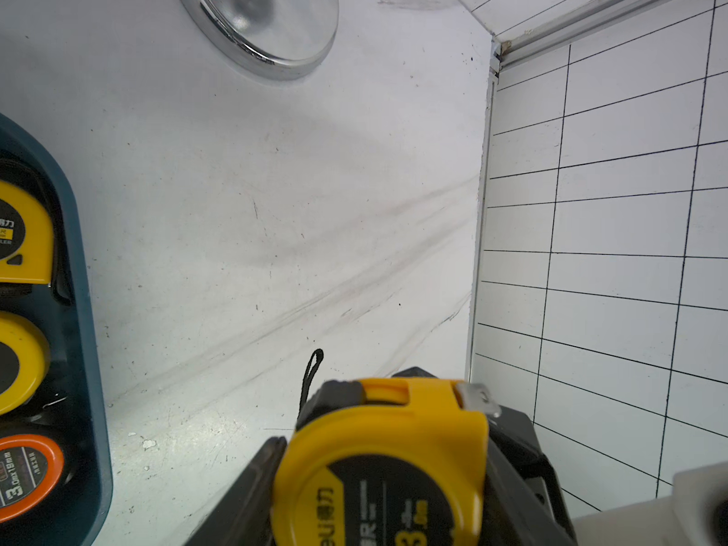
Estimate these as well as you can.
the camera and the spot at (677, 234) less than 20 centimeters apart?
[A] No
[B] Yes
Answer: [A]
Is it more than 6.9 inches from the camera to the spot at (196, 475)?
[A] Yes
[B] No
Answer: [A]
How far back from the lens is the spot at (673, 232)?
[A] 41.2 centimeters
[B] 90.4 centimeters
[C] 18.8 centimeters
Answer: [A]
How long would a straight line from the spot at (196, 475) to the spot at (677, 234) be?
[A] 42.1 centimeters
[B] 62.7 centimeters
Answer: [B]
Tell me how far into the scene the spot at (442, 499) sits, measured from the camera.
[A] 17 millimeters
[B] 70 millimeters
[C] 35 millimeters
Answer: [B]
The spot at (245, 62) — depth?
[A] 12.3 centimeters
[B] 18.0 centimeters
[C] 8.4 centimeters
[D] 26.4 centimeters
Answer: [D]
